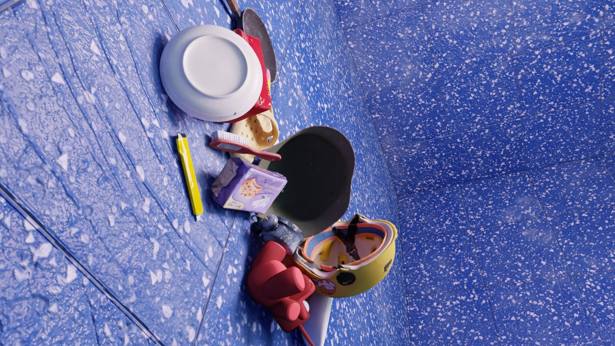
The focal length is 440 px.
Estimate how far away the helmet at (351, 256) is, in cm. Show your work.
Opposite edges: (304, 274), (395, 226)
Real size across the line of sight ~ 23.5 cm
Apparent size = sqrt((395 - 304)**2 + (274 - 226)**2) = 103 px
Depth = focal length * real size / apparent size = 440 * 23.5 / 103 = 100.4 cm
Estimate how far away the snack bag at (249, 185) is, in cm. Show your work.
Opposite edges: (216, 177), (275, 199)
Real size across the line of sight ~ 12.6 cm
Apparent size = sqrt((275 - 216)**2 + (199 - 177)**2) = 63 px
Depth = focal length * real size / apparent size = 440 * 12.6 / 63 = 88.0 cm
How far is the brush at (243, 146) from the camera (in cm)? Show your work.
Opposite edges: (211, 140), (280, 156)
Real size across the line of sight ~ 14.7 cm
Apparent size = sqrt((280 - 211)**2 + (156 - 140)**2) = 71 px
Depth = focal length * real size / apparent size = 440 * 14.7 / 71 = 91.1 cm
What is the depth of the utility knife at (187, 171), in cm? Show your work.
Opposite edges: (178, 132), (199, 218)
Real size across the line of sight ~ 15.2 cm
Apparent size = sqrt((199 - 178)**2 + (218 - 132)**2) = 89 px
Depth = focal length * real size / apparent size = 440 * 15.2 / 89 = 75.1 cm
